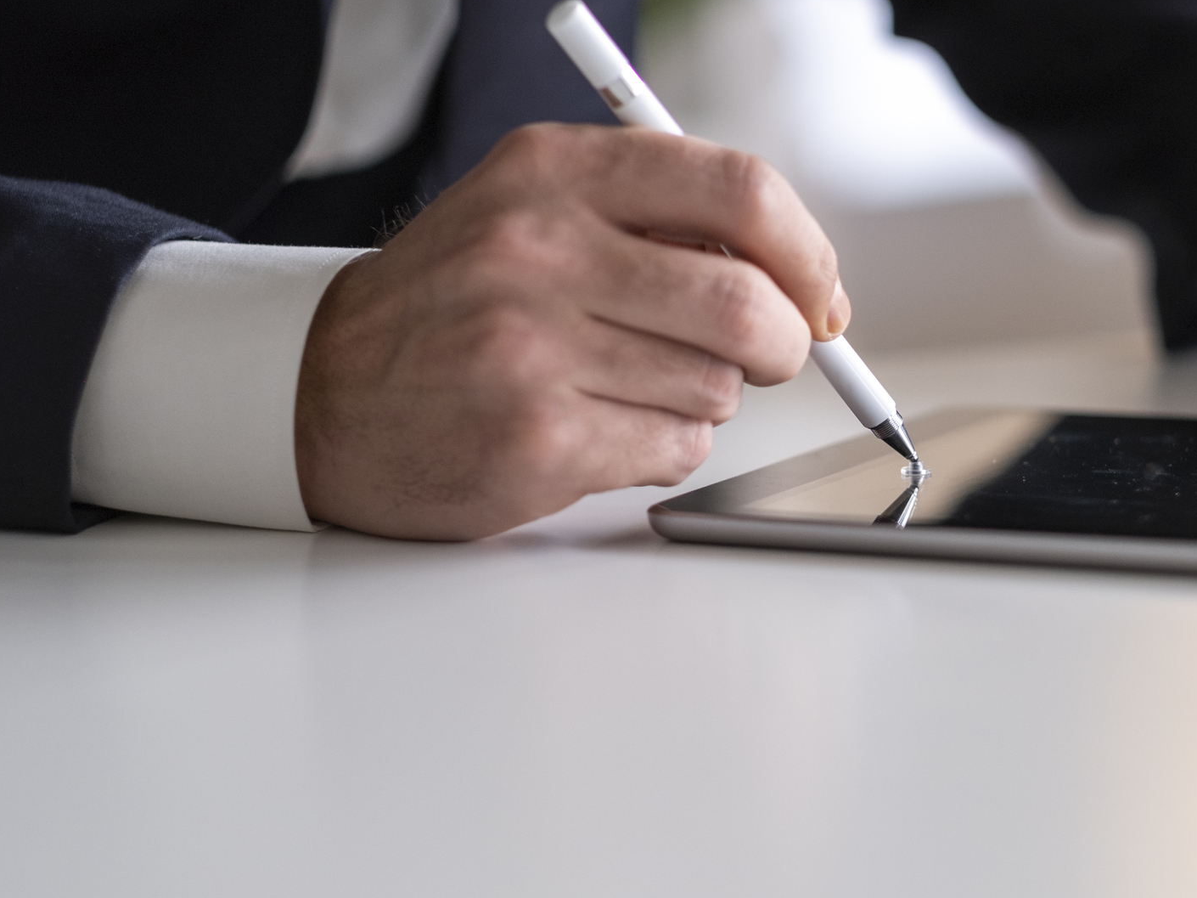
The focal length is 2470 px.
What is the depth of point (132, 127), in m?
0.765
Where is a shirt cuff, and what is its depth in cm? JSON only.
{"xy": [202, 385], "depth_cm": 54.5}
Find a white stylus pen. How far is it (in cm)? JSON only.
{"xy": [656, 116], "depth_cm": 56.5}
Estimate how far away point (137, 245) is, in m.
0.555
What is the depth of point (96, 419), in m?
0.552
